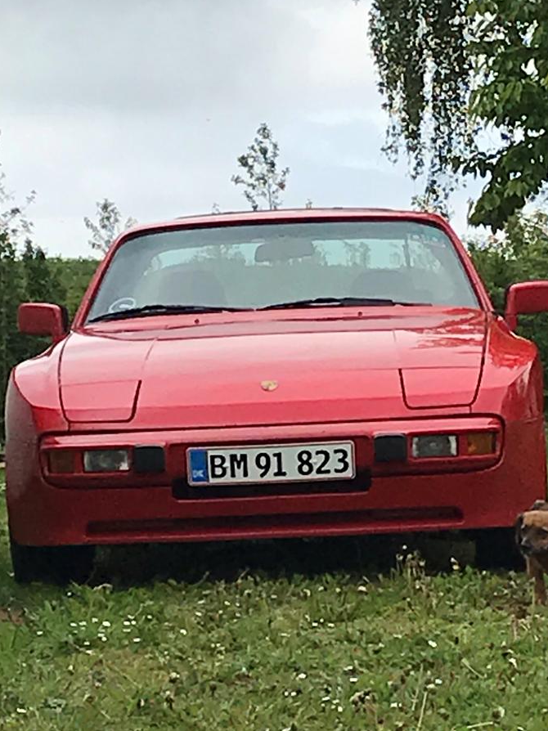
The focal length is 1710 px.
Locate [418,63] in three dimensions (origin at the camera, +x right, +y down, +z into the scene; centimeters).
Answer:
(209, -438, 2485)

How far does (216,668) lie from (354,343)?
1977mm

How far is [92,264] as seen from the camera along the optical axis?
2940cm

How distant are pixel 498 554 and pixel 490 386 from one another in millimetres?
627

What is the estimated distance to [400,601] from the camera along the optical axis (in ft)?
17.9

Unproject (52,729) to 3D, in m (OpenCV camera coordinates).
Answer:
(-0.52, 0.86, 4.05)

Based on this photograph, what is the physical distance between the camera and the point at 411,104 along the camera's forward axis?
25056 mm

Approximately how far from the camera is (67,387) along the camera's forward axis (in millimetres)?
6094

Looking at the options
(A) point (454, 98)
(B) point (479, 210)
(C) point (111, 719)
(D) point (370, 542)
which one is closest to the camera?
(C) point (111, 719)

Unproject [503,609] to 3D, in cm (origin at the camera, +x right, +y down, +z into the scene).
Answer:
(72, 77, 537)

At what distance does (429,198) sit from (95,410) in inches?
808

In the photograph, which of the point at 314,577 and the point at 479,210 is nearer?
the point at 314,577

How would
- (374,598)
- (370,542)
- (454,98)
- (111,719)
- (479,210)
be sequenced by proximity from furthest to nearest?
(454,98), (479,210), (370,542), (374,598), (111,719)

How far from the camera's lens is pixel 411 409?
5.88m

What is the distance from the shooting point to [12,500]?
606cm

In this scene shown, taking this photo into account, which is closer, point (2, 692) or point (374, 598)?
point (2, 692)

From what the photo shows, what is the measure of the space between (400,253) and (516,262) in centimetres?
1639

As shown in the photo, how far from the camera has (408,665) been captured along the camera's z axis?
4.54m

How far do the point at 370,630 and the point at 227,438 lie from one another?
1089mm

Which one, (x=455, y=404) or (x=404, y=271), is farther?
(x=404, y=271)

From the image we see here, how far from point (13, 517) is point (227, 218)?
2.04 m

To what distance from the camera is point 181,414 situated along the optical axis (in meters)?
5.91

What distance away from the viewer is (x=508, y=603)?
5.45 m
